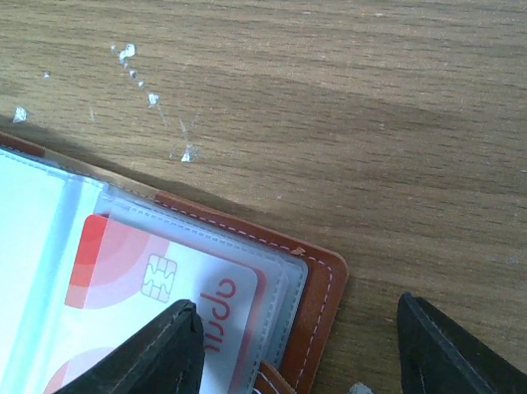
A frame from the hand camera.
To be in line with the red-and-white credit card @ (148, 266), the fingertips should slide 40 mm left.
